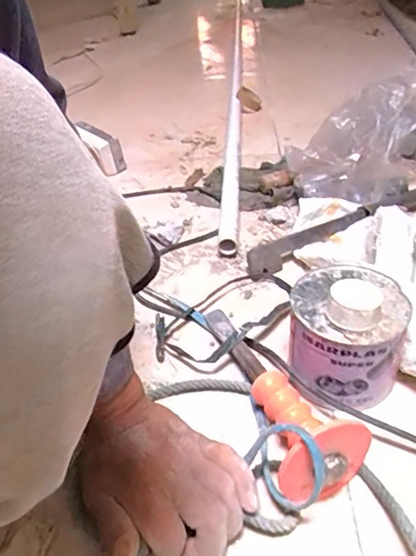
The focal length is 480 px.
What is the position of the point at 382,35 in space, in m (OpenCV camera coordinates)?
(0.517, -0.718, 1.410)

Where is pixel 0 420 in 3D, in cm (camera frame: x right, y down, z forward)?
(-4.8, 3.2, 10.9)

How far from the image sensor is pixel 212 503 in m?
0.33

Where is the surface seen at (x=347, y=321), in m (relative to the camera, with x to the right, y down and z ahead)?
(0.110, 0.034, 0.381)

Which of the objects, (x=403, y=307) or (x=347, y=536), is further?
(x=403, y=307)

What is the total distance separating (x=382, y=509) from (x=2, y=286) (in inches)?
14.50

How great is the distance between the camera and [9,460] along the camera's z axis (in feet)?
0.38

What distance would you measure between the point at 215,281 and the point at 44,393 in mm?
491

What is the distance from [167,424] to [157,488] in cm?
6.6

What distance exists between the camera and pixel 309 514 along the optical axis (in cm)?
36.9

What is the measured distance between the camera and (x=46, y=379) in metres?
0.11

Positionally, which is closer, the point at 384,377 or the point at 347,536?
the point at 347,536

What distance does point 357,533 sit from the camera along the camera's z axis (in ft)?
1.18

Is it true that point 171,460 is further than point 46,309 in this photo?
Yes

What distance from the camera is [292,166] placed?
70.1cm

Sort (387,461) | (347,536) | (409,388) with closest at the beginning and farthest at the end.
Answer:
(347,536)
(387,461)
(409,388)

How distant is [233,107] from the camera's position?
1.04 meters

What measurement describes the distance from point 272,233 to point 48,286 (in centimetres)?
56.8

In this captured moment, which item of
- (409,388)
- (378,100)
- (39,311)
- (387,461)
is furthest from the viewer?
(378,100)

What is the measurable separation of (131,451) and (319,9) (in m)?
2.22

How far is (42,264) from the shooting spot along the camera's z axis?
10.6 centimetres

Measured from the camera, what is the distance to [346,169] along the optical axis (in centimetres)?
61.9

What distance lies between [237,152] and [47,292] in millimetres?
781
